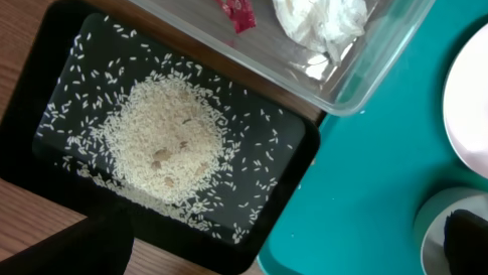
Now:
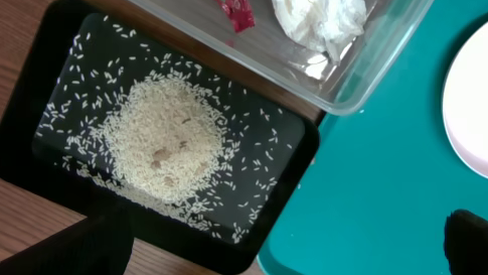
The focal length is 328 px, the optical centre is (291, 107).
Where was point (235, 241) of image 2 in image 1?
[236, 241]
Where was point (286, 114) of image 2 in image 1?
[286, 114]
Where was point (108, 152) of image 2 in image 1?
[108, 152]
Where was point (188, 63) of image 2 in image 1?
[189, 64]
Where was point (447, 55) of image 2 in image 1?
[447, 56]
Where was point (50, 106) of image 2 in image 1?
[51, 106]
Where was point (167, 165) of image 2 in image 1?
[167, 166]
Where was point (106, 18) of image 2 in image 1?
[106, 18]
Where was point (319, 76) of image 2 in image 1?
[319, 76]
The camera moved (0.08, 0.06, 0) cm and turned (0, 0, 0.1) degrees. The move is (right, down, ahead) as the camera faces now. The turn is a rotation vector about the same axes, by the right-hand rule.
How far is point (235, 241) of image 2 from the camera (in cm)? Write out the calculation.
In image 1: (236, 241)
Lens distortion: small
With the camera's turn undone = (236, 241) rotated by (0, 0, -0.1) degrees = (236, 241)
Disparity in x = 236 - 235 = 1 px, too small to triangulate
Estimated depth ≈ 37.2 cm
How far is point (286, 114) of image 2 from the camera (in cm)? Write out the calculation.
In image 1: (286, 114)
Lens distortion: small
With the camera's turn undone = (286, 114) rotated by (0, 0, -0.1) degrees = (286, 114)
Disparity in x = 286 - 286 = 0 px, too small to triangulate
Estimated depth ≈ 34.7 cm
